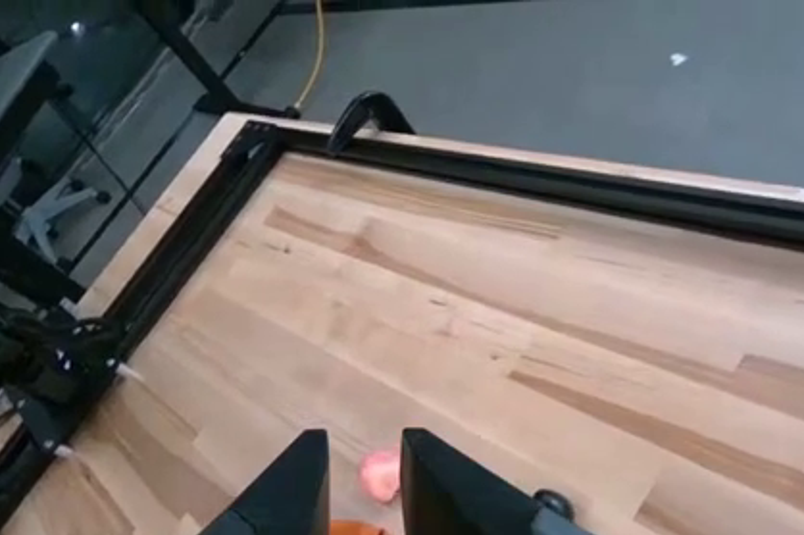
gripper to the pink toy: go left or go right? right
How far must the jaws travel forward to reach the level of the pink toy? 27.1 cm
